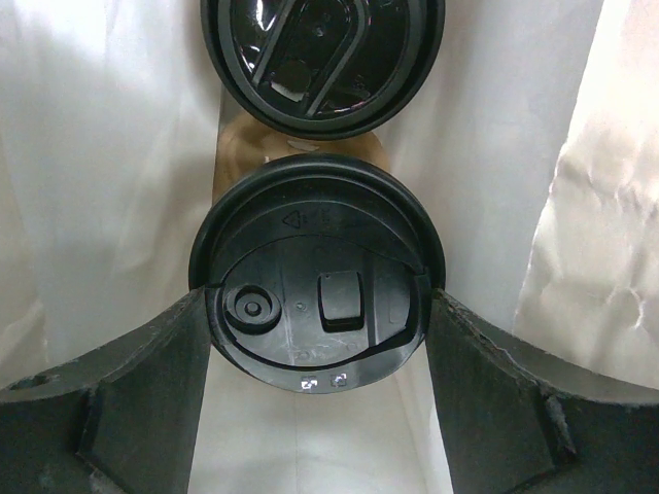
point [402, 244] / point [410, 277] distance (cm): 1.1
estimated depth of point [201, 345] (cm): 12.9
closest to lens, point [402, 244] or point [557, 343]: point [402, 244]
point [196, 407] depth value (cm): 12.5
